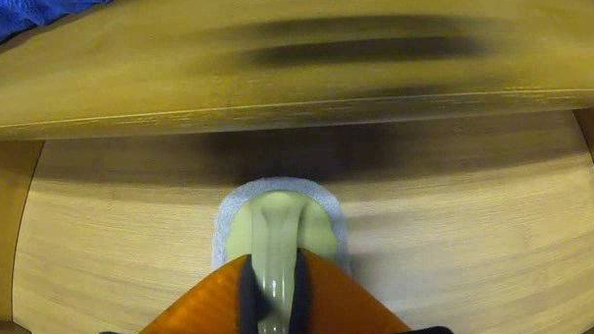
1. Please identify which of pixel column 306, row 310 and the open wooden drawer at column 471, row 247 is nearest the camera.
pixel column 306, row 310
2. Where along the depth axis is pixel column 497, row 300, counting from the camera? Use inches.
5.6 inches
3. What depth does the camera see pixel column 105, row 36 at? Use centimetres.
11.2 centimetres
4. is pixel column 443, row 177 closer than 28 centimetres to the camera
yes
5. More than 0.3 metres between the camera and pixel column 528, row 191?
no
